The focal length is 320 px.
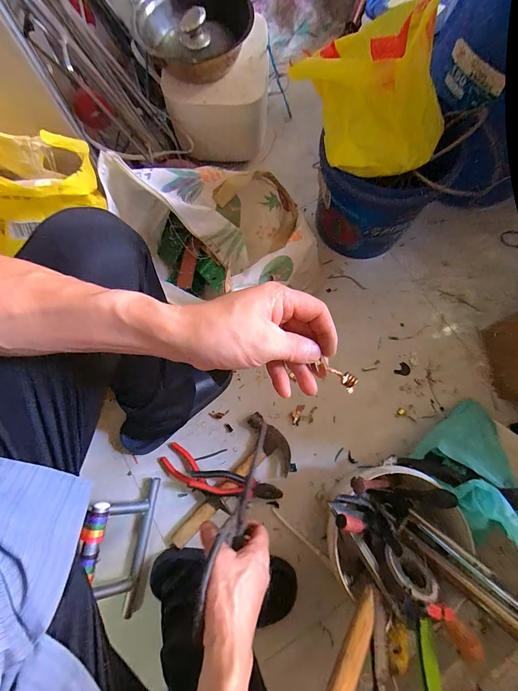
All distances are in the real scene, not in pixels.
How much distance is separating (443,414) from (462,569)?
31.8 centimetres

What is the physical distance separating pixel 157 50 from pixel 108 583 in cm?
109.6

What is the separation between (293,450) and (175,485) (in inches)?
10.39

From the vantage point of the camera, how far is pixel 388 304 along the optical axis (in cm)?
78.3

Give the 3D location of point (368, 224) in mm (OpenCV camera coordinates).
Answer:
(228, -251, 662)

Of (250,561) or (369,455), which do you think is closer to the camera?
(250,561)

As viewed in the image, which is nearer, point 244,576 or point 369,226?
point 244,576

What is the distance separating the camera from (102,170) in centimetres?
48.6

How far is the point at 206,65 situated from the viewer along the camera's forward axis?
674 mm

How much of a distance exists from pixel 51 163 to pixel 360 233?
0.57 meters

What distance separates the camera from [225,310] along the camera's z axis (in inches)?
9.82

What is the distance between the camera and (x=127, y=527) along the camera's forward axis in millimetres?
665

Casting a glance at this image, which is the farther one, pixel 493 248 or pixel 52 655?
pixel 493 248

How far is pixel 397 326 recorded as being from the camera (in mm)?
768

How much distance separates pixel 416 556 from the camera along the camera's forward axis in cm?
52.3

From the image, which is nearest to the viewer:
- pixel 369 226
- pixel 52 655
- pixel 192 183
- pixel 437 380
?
pixel 52 655

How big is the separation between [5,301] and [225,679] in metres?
0.36

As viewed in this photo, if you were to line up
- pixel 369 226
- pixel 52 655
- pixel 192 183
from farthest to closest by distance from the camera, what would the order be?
pixel 369 226
pixel 192 183
pixel 52 655

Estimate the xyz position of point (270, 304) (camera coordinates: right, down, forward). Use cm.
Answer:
(0.9, -3.2, 25.6)

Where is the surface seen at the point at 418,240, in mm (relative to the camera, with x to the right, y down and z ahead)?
(408, -267, 812)

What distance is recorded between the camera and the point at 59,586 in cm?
31.6

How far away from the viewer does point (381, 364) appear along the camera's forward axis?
742 millimetres

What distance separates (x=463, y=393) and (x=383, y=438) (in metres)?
0.21
